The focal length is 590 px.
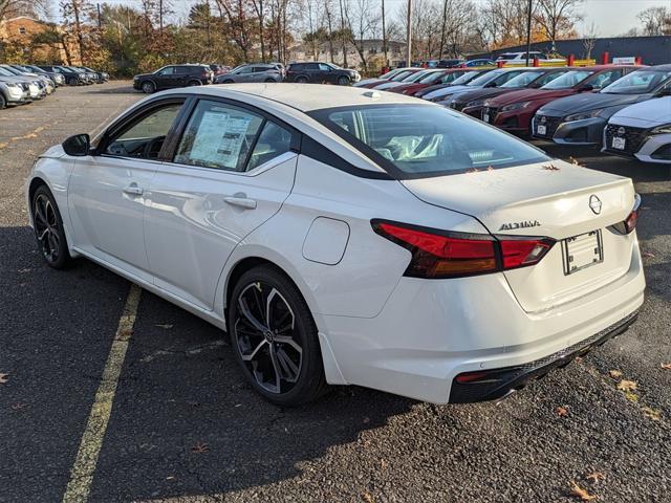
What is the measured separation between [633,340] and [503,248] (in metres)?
2.09

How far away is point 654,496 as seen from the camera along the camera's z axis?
241 centimetres

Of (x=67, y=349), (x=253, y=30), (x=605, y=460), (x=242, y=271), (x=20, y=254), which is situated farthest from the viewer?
(x=253, y=30)

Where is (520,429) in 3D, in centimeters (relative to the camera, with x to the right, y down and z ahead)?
(90, 87, 288)

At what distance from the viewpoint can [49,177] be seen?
4797 millimetres

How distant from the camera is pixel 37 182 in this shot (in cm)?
510

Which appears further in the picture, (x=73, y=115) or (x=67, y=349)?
(x=73, y=115)

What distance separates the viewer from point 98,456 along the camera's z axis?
2.65m

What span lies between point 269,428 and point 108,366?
120 centimetres

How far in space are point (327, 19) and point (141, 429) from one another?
63738 millimetres

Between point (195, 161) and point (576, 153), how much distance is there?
948 cm

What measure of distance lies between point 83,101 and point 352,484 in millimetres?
28283

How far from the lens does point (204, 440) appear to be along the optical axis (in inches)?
110

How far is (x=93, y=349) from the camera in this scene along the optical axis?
3686mm

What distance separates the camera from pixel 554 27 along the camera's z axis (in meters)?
56.8

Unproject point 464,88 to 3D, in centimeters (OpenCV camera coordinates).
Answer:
(351, -442, 1593)

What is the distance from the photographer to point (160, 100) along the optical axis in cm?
389

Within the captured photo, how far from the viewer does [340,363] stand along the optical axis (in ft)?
8.60

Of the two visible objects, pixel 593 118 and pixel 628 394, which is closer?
pixel 628 394

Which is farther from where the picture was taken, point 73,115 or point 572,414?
point 73,115

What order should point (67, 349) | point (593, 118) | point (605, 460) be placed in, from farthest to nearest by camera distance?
point (593, 118) → point (67, 349) → point (605, 460)

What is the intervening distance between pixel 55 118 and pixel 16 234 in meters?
14.3

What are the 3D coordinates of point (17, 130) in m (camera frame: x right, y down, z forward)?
(-8.56, -3.26, 15.81)
